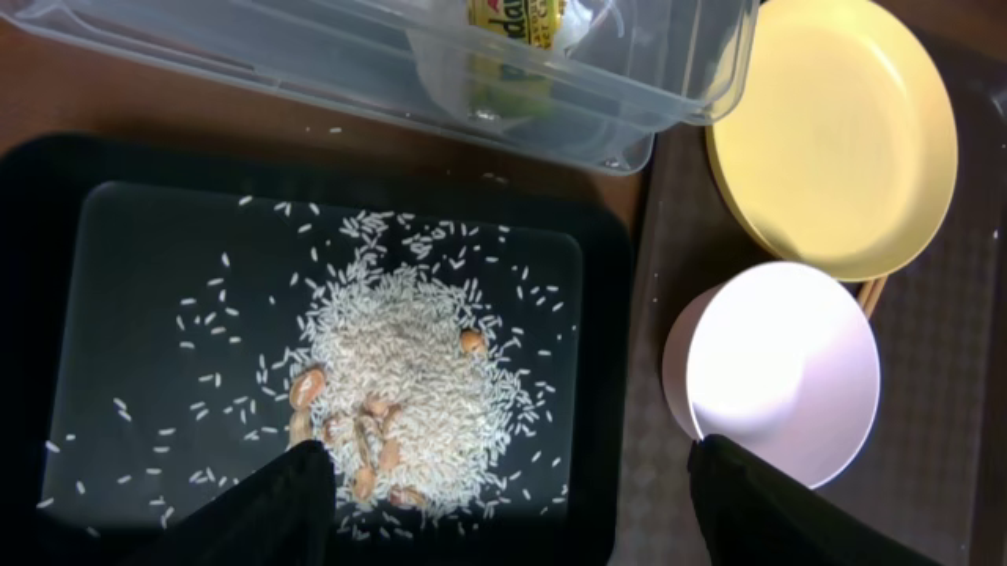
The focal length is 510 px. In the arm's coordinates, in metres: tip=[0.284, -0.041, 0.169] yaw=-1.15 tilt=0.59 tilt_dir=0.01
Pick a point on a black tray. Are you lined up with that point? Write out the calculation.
Black tray: pixel (114, 202)
Spot straight below the gripper: (418, 376)
Error right in the picture ≈ -0.143 m
Error up in the picture ≈ 0.082 m
Picture right, in the arm's axes = (cos(yaw), sin(yaw)) = (cos(-1.15), sin(-1.15)) = (0.408, -0.913)
Picture up, in the arm's axes = (-sin(yaw), cos(yaw)) = (0.913, 0.408)
Move = error right × picture right + error up × picture up = -0.143 × (0.408, -0.913) + 0.082 × (0.913, 0.408) = (0.017, 0.164) m
Target = tip + move = (0.284, -0.041) + (0.017, 0.164) = (0.301, 0.123) m
Length of the move = √(0.017² + 0.164²) = 0.165 m
Lined up (within 0.02 m)? 0.165 ≥ 0.02, so no
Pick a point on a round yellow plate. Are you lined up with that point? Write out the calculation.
Round yellow plate: pixel (834, 143)
Spot straight below the gripper: (418, 376)
Error right in the picture ≈ 0.268 m
Error up in the picture ≈ 0.148 m
Picture right, in the arm's axes = (cos(yaw), sin(yaw)) = (cos(-1.15), sin(-1.15)) = (0.408, -0.913)
Picture up, in the arm's axes = (-sin(yaw), cos(yaw)) = (0.913, 0.408)
Move = error right × picture right + error up × picture up = 0.268 × (0.408, -0.913) + 0.148 × (0.913, 0.408) = (0.244, -0.184) m
Target = tip + move = (0.284, -0.041) + (0.244, -0.184) = (0.528, -0.225) m
Length of the move = √(0.244² + (-0.184)²) = 0.306 m
Lined up (within 0.02 m)? 0.306 ≥ 0.02, so no
